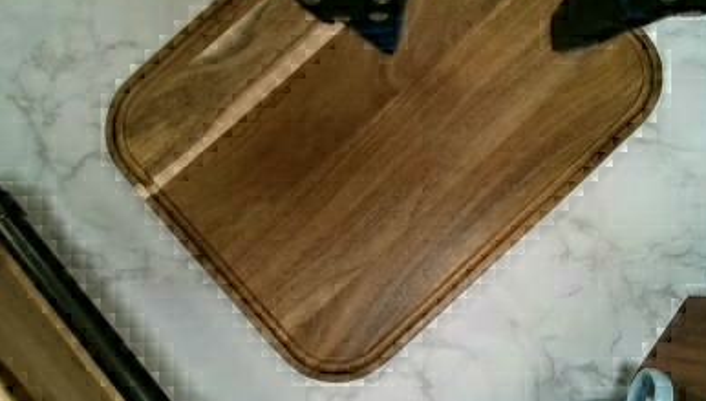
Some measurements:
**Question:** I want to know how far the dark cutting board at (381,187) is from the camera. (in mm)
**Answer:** roughly 448 millimeters

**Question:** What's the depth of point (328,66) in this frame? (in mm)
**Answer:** roughly 459 millimeters

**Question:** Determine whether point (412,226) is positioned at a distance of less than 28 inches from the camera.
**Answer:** yes

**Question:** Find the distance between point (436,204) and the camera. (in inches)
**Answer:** roughly 17.5 inches

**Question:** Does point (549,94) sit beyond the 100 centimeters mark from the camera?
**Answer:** no

